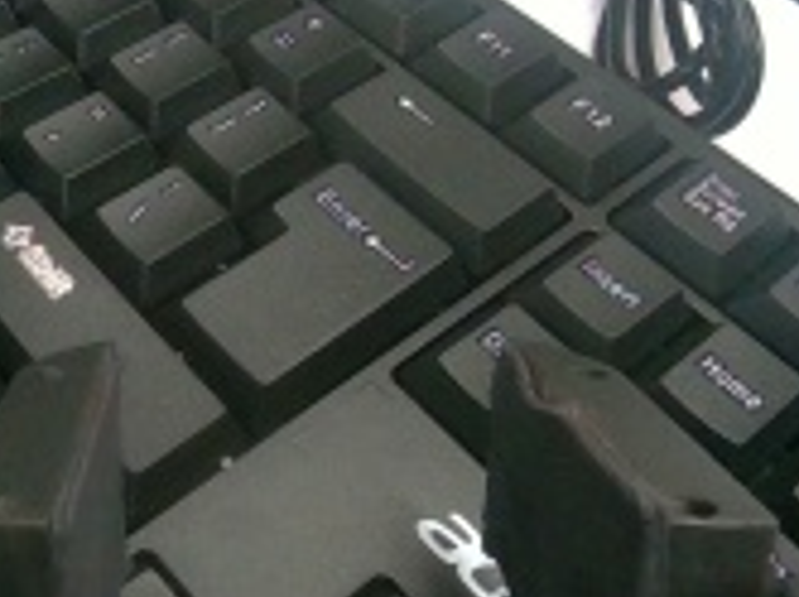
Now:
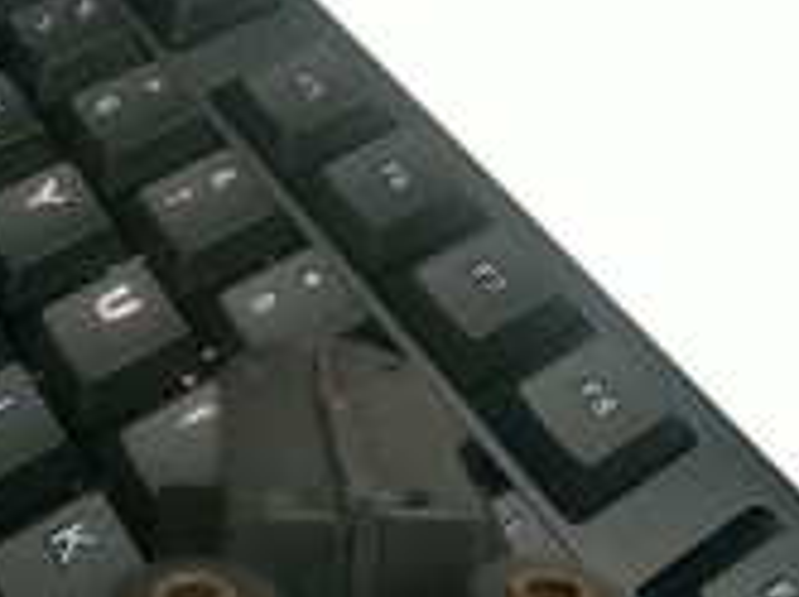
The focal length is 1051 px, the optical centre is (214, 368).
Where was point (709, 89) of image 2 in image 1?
out of view
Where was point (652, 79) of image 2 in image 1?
out of view
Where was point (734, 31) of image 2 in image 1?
out of view
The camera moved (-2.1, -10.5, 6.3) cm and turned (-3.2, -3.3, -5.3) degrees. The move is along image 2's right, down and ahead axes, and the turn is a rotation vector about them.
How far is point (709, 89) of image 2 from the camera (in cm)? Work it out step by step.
In image 1: out of view, so can't triangulate
Depth ~ 17.5 cm
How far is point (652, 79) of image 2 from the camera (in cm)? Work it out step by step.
In image 1: out of view, so can't triangulate
Depth ~ 17.6 cm
